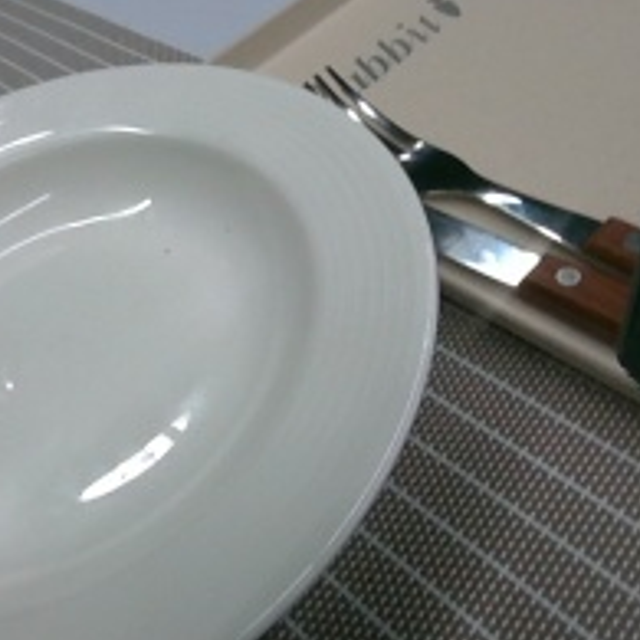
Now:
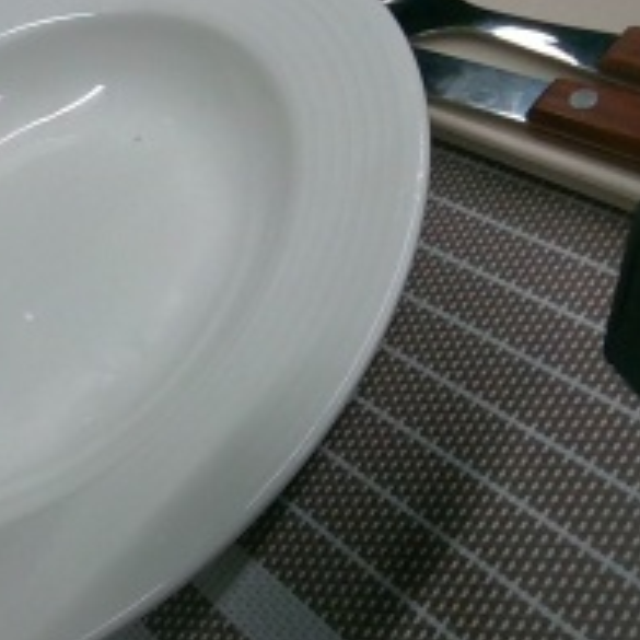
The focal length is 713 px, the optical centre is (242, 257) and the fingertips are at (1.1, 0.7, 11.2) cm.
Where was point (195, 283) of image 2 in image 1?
[217, 397]
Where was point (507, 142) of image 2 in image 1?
[502, 307]
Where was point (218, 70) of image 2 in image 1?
[250, 203]
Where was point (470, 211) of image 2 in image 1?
[475, 367]
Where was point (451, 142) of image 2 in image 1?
[458, 301]
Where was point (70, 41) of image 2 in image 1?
[116, 154]
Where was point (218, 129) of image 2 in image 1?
[245, 256]
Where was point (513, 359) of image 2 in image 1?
[507, 512]
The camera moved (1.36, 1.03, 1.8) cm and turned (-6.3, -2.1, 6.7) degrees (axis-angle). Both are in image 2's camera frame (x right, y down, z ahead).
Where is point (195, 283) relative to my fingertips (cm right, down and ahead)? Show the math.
Same point in image 1: (217, 397)
Lens distortion: small
Corrected for the turn = (217, 397) rotated by (6.3, 2.1, -6.7) degrees = (255, 318)
Disparity in x = 255 - 195 = 60 px
Pixels from centre = 255 - 242 = 13 px
Depth = (focal length * move right - pixels from centre * move ahead) / disparity = (713 * 1.36 - 13 * 1.8) / 60 = (969.68 - 23.4) / 60 = 946.28 / 60 = 15.8 cm
Right of the camera = (x - centre x) * depth / focal length = (195 - 242) * 15.8 / 713 = -1.0 cm
Down from the camera = (y - centre y) * depth / focal length = (283 - 257) * 15.8 / 713 = 0.6 cm
From the fingertips = (right, down, depth) - fingertips = (-1.0, 0.6, 15.8) - (1.1, 0.7, 11.2) = (-2.1, -0.1, 4.6) cm
Would the fingertips close on that exact spot? no
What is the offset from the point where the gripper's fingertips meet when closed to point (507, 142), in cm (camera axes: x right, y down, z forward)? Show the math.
Same point in image 1: (502, 307)
Lens distortion: small
Corrected for the turn = (502, 307) rotated by (6.3, 2.1, -6.7) degrees = (532, 196)
Disparity in y = 196 - 142 = 54 px
Pixels from centre = 196 - 257 = -61 px
Depth = (focal length * move down - pixels from centre * move ahead) / disparity = (713 * 1.03 - (-61) * 1.8) / 54 = (734.39 - (-109.8)) / 54 = 844.19 / 54 = 15.6 cm
Right of the camera = (x - centre x) * depth / focal length = (507 - 242) * 15.6 / 713 = 5.8 cm
Down from the camera = (y - centre y) * depth / focal length = (142 - 257) * 15.6 / 713 = -2.5 cm
From the fingertips = (right, down, depth) - fingertips = (5.8, -2.5, 15.6) - (1.1, 0.7, 11.2) = (4.7, -3.2, 4.4) cm
Would the fingertips close on that exact spot? no
